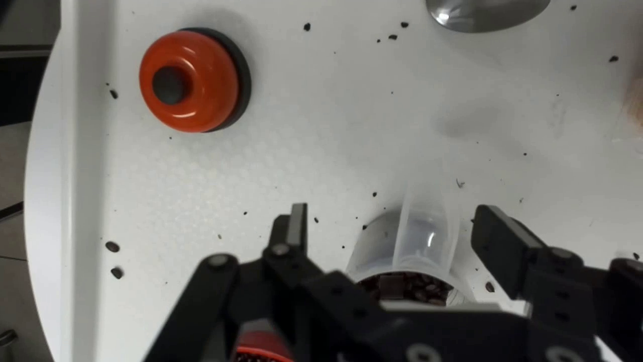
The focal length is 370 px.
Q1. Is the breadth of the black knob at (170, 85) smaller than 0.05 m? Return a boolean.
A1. True

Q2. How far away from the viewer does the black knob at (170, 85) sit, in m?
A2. 0.223 m.

